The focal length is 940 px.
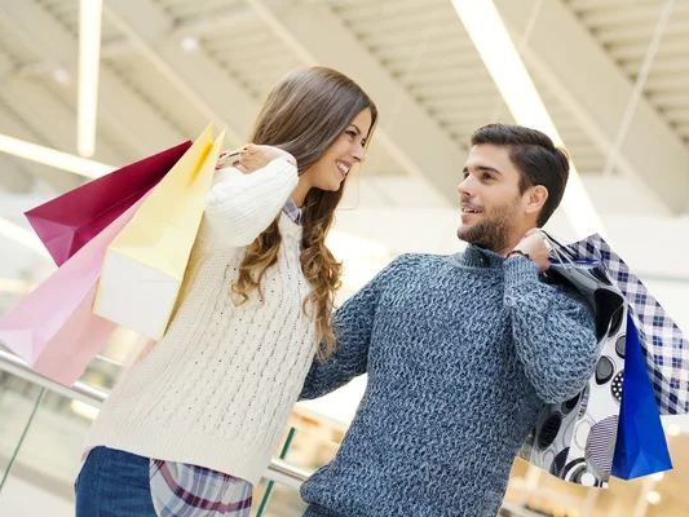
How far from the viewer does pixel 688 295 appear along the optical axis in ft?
27.7

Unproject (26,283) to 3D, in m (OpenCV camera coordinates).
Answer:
(-5.83, 0.46, 17.30)

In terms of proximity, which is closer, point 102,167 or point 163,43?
point 102,167

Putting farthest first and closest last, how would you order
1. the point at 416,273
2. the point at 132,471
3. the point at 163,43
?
1. the point at 163,43
2. the point at 416,273
3. the point at 132,471

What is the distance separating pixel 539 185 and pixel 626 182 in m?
8.07

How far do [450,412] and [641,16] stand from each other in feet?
22.9

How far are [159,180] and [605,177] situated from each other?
7.93 metres

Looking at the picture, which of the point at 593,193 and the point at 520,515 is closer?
the point at 520,515

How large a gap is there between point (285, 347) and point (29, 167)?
21846 mm

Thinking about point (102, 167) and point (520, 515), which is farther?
point (102, 167)

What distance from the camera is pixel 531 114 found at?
17.1ft

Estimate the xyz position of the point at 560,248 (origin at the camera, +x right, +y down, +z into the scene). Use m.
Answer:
(0.50, -0.02, 2.16)

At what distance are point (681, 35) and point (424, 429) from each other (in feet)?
22.9

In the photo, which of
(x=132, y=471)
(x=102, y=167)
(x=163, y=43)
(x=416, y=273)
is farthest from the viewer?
(x=163, y=43)

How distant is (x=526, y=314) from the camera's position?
1.90 meters

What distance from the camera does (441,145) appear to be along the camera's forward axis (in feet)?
37.5

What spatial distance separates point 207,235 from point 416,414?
566 mm

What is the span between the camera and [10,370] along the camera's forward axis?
3295 mm

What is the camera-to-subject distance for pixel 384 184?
13.3 metres

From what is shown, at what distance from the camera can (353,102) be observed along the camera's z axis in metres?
2.12

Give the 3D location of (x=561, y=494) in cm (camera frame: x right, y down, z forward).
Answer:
(193, 210, 835)

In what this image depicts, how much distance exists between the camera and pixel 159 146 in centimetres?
1722

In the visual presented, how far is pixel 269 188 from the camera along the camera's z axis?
1850 millimetres
